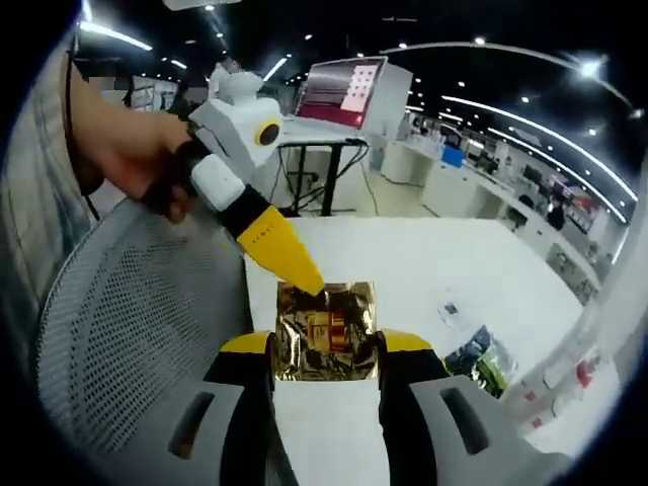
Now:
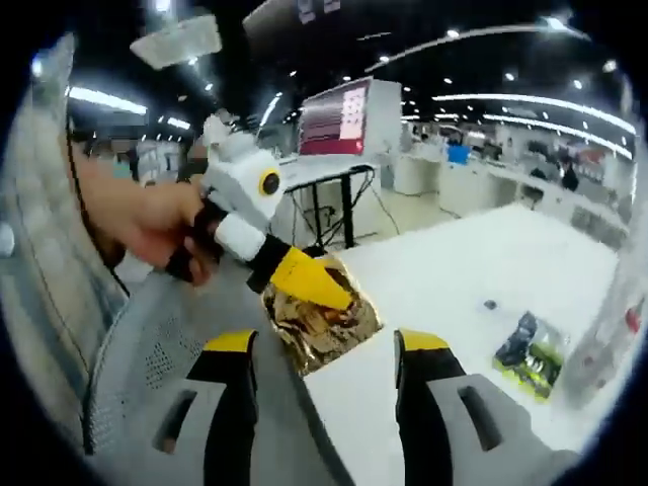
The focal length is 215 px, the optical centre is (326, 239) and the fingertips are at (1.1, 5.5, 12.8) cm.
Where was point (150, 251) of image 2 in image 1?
[126, 180]
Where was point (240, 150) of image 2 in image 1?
[245, 92]
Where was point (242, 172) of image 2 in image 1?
[242, 117]
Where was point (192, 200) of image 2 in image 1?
[178, 131]
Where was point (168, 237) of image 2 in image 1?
[147, 167]
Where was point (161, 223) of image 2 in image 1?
[142, 151]
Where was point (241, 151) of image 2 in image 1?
[246, 94]
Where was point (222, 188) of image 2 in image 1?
[215, 129]
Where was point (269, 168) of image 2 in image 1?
[272, 119]
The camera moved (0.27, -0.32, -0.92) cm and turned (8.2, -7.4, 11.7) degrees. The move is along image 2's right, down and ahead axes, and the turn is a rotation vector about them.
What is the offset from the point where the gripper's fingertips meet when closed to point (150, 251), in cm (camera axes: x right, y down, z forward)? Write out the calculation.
In image 1: (126, 180)
Lens distortion: too large to triangulate
Estimated depth ≈ 15.5 cm
Right of the camera ≈ -17.0 cm
Down from the camera ≈ 1.2 cm
Offset = (right, down, depth) - fingertips = (-17.0, 1.2, 15.5) - (1.1, 5.5, 12.8) = (-18.1, -4.3, 2.7) cm
Would closing now pinch that exact spot? no
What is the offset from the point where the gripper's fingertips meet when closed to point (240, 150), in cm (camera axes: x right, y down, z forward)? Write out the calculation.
In image 1: (245, 92)
Lens distortion: too large to triangulate
Estimated depth ≈ 17.8 cm
Right of the camera ≈ -8.1 cm
Down from the camera ≈ -8.4 cm
Offset = (right, down, depth) - fingertips = (-8.1, -8.4, 17.8) - (1.1, 5.5, 12.8) = (-9.2, -13.9, 5.0) cm
Would closing now pinch that exact spot? no
